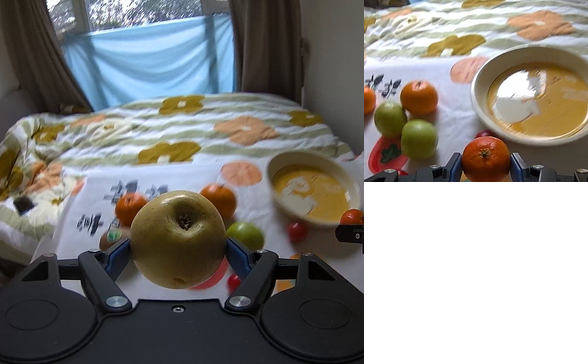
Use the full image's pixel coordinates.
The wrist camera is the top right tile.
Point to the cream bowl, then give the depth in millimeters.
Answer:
(539, 73), 331 millimeters

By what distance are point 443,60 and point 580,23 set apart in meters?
0.69

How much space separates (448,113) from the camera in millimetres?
316

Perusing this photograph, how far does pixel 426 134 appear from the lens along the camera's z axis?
0.24m

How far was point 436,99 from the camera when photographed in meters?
0.31

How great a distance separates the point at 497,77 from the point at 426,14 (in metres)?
0.98

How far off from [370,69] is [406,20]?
0.76 metres

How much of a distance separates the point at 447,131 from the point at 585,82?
22.8 cm

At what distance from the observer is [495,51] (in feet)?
2.35

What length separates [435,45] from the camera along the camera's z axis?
871 mm

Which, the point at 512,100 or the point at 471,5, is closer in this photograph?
the point at 512,100

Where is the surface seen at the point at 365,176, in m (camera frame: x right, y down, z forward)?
(-0.170, 0.125, 0.257)

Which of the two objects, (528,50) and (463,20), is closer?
(528,50)

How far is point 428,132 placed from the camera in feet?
0.81

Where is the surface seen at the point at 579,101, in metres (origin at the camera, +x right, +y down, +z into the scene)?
(0.153, 0.013, 0.272)

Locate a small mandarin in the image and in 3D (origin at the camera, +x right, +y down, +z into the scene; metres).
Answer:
(486, 161), at (0.006, 0.043, 0.118)

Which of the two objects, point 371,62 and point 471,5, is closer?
point 371,62

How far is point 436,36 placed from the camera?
943mm

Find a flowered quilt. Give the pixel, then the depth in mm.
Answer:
[482, 15], 980 mm

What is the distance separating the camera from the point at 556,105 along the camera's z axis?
27.7 cm
